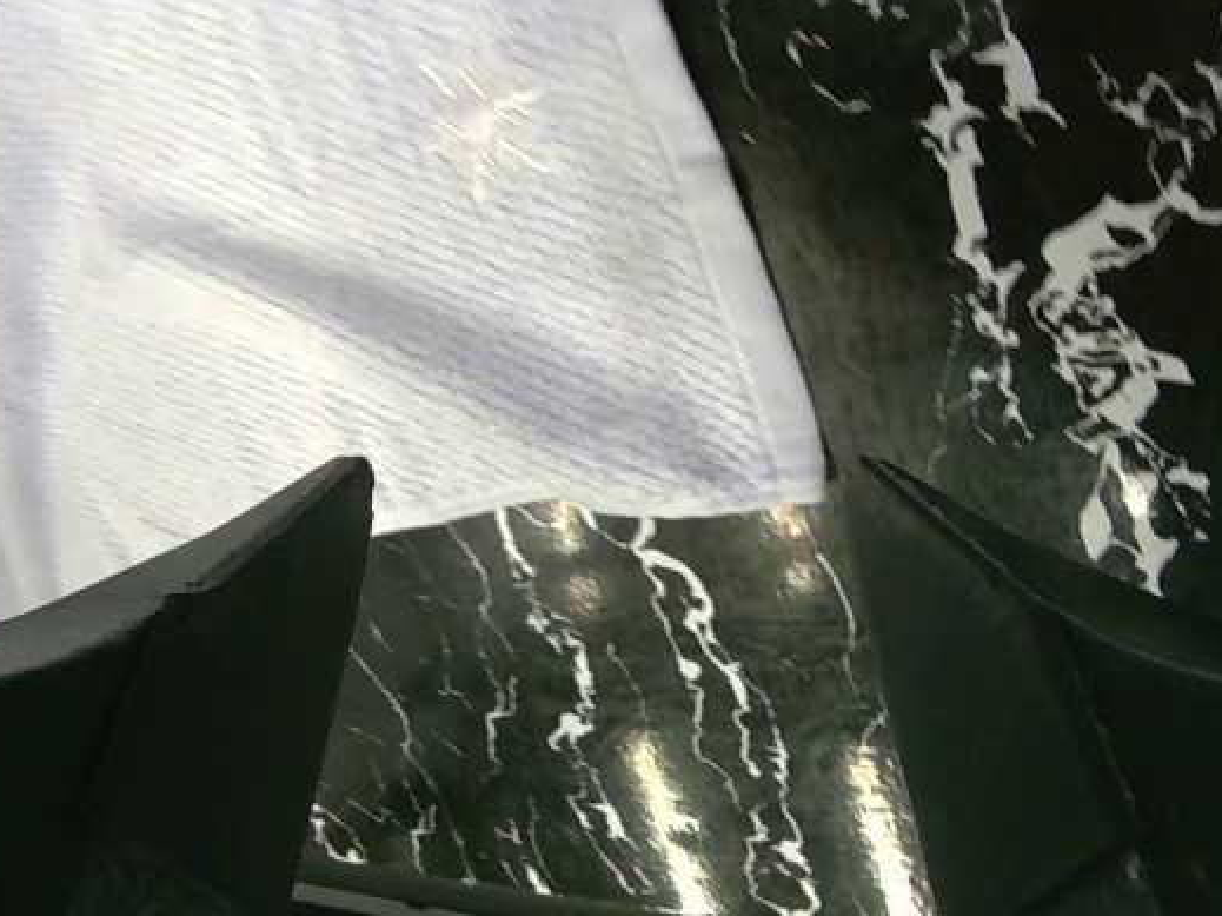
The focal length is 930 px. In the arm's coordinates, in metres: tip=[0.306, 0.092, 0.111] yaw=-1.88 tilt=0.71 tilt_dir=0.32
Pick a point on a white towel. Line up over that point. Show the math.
White towel: pixel (316, 151)
Going straight down, the gripper lands at: (786, 330)
Offset right in the image ≈ -0.147 m
Offset up in the image ≈ 0.039 m
Image right, in the arm's axes = (cos(yaw), sin(yaw)) = (cos(-1.88), sin(-1.88)) = (-0.304, -0.953)
Image up, in the arm's axes = (-sin(yaw), cos(yaw)) = (0.953, -0.304)
Move = offset right × image right + offset up × image up = -0.147 × (-0.304, -0.953) + 0.039 × (0.953, -0.304) = (0.082, 0.128) m
Target = tip + move = (0.306, 0.092) + (0.082, 0.128) = (0.388, 0.220) m
Distance to move = √(0.082² + 0.128²) = 0.152 m
Lined up already (within 0.02 m)? 0.152 ≥ 0.02, so no
